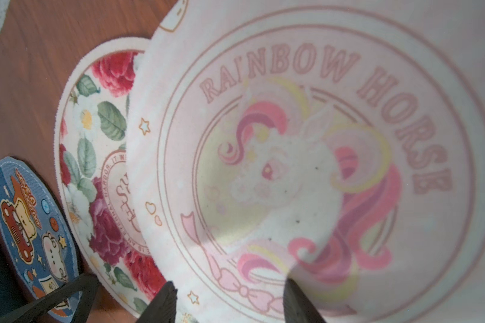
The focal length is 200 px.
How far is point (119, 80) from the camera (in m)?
0.116
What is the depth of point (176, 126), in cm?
10.4
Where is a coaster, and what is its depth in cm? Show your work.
Position in the image: (94, 184)
Endpoints: (97, 47), (115, 299)
Span in pixels = sqrt((115 - 97)^2 + (299 - 47)^2) = 253 px
Real span ≈ 17.5 cm
Depth = focal length * real span / span in pixels = 200 * 17.5 / 253 = 13.8 cm
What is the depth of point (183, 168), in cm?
10.8
